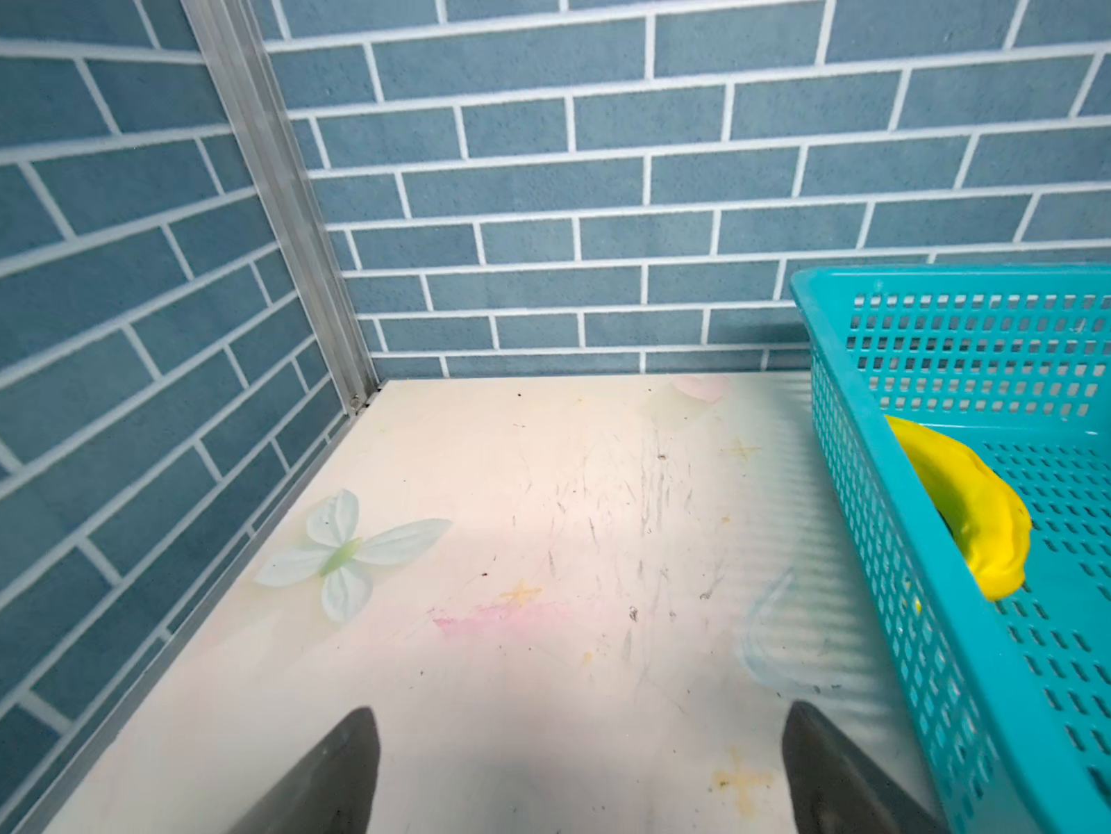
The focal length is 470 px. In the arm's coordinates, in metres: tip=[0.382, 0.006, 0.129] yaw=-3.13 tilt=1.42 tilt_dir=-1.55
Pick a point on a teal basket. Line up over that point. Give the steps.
Teal basket: at (1083, 693)
Going straight down, the gripper lands: below the picture
Offset right in the picture ≈ 0.223 m
Offset up in the picture ≈ 0.063 m
Picture right, in the arm's axes = (cos(yaw), sin(yaw)) = (cos(-3.13), sin(-3.13)) = (-1.000, -0.012)
Picture up, in the arm's axes = (-sin(yaw), cos(yaw)) = (0.012, -1.000)
Move = offset right · picture right + offset up · picture up = 0.223 · (-1.000, -0.012) + 0.063 · (0.012, -1.000) = (-0.222, -0.066) m
New position = tip + move = (0.382, 0.006) + (-0.222, -0.066) = (0.160, -0.060) m
Length of the move = √((-0.222)² + (-0.066)²) = 0.232 m
Already lined up (within 0.02 m)? 0.232 ≥ 0.02, so no
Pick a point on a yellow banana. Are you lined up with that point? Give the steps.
Yellow banana: at (981, 508)
Going straight down, the gripper lands: below the picture
Offset right in the picture ≈ 0.218 m
Offset up in the picture ≈ 0.140 m
Picture right, in the arm's axes = (cos(yaw), sin(yaw)) = (cos(-3.13), sin(-3.13)) = (-1.000, -0.012)
Picture up, in the arm's axes = (-sin(yaw), cos(yaw)) = (0.012, -1.000)
Move = offset right · picture right + offset up · picture up = 0.218 · (-1.000, -0.012) + 0.140 · (0.012, -1.000) = (-0.216, -0.143) m
New position = tip + move = (0.382, 0.006) + (-0.216, -0.143) = (0.166, -0.137) m
Length of the move = √((-0.216)² + (-0.143)²) = 0.259 m
Lined up (within 0.02 m)? 0.259 ≥ 0.02, so no
